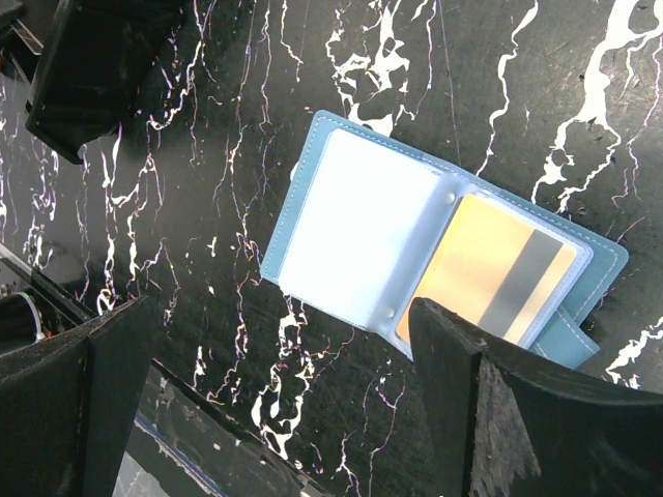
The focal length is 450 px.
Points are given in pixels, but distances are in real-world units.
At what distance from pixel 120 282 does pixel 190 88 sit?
194 mm

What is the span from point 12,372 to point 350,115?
0.686ft

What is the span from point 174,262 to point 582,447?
0.334m

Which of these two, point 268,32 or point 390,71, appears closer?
point 390,71

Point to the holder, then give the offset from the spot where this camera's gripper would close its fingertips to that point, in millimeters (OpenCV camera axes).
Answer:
(351, 223), offset (27, -32, 86)

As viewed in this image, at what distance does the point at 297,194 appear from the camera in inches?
9.64

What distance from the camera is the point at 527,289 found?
0.201 metres

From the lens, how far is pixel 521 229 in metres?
0.200

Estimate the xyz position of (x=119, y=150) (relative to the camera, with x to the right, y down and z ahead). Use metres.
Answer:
(-0.178, -0.082, 0.366)

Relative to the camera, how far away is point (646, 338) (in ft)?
0.647

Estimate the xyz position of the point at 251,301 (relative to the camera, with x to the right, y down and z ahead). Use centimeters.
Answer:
(-5.7, 3.8, 31.6)

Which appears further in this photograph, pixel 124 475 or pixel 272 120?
pixel 124 475

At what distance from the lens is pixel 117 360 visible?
0.112 metres

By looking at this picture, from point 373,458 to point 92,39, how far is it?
1.040 ft

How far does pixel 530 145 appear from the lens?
0.681 feet

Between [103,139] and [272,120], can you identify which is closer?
[272,120]

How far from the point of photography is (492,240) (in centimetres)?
20.8

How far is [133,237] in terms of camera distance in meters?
0.378
